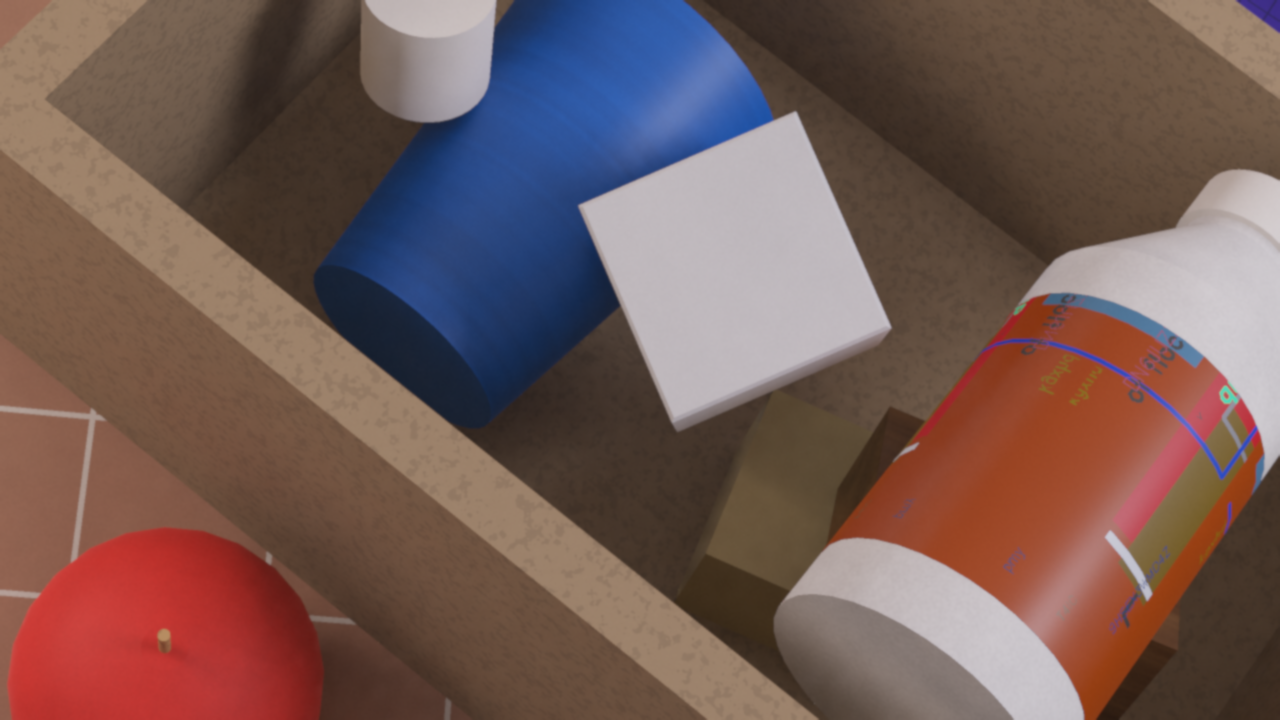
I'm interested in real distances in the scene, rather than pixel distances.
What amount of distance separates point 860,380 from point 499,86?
124mm

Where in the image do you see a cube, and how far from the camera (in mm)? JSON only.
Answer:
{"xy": [736, 271], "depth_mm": 500}

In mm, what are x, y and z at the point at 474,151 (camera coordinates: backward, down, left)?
(-548, -46, 37)

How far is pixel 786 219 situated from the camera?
1.640ft

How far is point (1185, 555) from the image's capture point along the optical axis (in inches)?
19.05

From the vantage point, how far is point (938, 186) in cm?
63.7

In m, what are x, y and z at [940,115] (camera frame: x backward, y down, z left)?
(-0.614, -0.061, -0.075)

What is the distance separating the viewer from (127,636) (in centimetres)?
50.5

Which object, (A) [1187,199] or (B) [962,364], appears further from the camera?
(B) [962,364]

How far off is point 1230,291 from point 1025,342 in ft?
0.141

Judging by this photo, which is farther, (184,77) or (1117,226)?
(1117,226)

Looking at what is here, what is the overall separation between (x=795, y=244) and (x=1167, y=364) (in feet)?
0.255

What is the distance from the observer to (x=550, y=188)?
0.545 metres

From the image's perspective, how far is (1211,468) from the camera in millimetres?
485

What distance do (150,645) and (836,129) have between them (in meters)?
0.235

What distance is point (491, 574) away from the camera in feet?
1.561

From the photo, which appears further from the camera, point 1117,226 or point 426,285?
point 1117,226

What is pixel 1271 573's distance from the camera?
61.3cm

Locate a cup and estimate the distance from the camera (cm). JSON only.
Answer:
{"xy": [507, 191], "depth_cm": 54.3}
